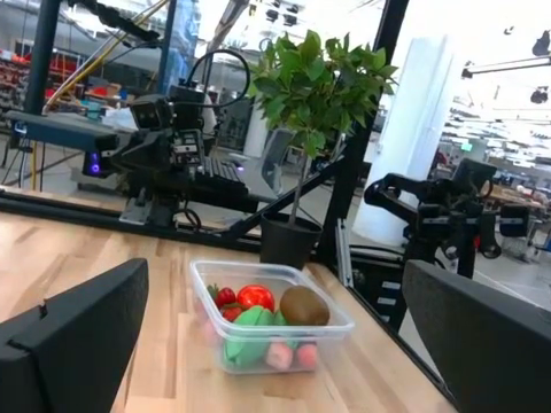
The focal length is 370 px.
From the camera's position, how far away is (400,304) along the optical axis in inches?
35.45

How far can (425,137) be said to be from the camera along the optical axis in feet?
12.633

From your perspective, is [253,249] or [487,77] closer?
[253,249]

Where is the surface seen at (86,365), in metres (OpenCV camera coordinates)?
(-0.037, 0.031, 0.069)

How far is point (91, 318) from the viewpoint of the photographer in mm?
70

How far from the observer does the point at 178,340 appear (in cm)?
42.5

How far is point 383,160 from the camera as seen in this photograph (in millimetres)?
3882

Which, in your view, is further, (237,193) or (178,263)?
(237,193)

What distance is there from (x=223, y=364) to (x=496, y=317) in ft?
1.200

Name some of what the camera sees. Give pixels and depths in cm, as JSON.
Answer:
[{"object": "brown kiwi-like ball", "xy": [302, 306], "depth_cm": 46.2}, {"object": "tupperware", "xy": [333, 334], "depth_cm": 42.7}]

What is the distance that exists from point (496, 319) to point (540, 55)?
16.267 feet

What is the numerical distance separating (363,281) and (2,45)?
14.842 ft

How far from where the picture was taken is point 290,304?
1.534 ft

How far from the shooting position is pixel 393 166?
3899 mm

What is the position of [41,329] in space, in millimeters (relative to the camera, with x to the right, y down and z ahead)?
(-40, 21, 60)

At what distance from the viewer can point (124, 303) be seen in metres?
0.085

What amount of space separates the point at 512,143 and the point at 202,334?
4692 millimetres

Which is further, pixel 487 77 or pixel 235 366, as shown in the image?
pixel 487 77
